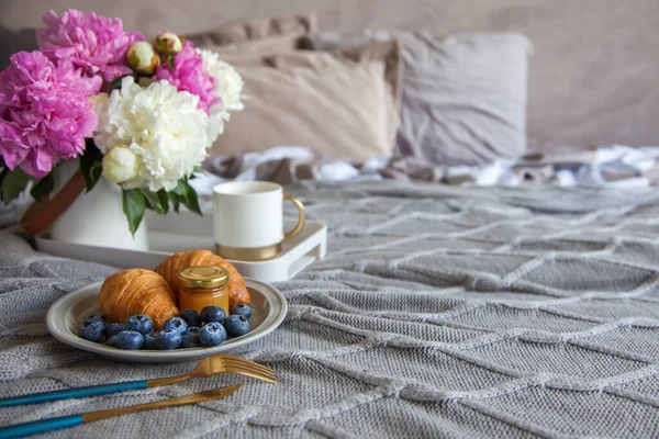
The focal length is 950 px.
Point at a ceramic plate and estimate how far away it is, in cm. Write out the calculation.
Pixel: (88, 304)
Edge pixels: (48, 328), (281, 319)
Apparent size = sqrt((281 - 48)^2 + (328 - 319)^2) = 233 px
True size: about 23.8 cm
Distance = focal length * true size / apparent size = 950 * 23.8 / 233 = 97.0 cm
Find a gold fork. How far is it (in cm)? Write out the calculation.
Pixel: (221, 368)
Edge pixels: (147, 381), (271, 369)
Apparent size = sqrt((271 - 147)^2 + (381 - 369)^2) = 125 px
True size: about 11.5 cm
Distance = focal length * true size / apparent size = 950 * 11.5 / 125 = 87.4 cm
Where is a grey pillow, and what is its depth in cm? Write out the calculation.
Pixel: (455, 92)
Edge pixels: (310, 35), (525, 125)
Apparent size = sqrt((525 - 310)^2 + (125 - 35)^2) = 233 px
True size: about 49.7 cm
Distance = focal length * true size / apparent size = 950 * 49.7 / 233 = 202.6 cm
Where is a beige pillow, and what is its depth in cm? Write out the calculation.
Pixel: (312, 111)
Edge pixels: (231, 120), (384, 104)
Apparent size = sqrt((384 - 231)^2 + (120 - 104)^2) = 154 px
True size: about 29.8 cm
Distance = focal length * true size / apparent size = 950 * 29.8 / 154 = 183.8 cm
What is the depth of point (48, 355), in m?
0.914
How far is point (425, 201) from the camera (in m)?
1.520
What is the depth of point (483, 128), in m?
2.006
